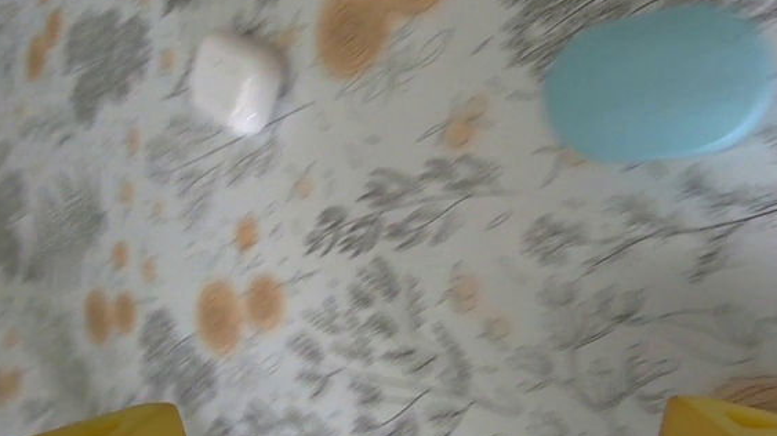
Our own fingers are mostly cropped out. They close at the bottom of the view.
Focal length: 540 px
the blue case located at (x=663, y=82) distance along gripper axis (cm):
7.5
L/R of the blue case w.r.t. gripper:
right
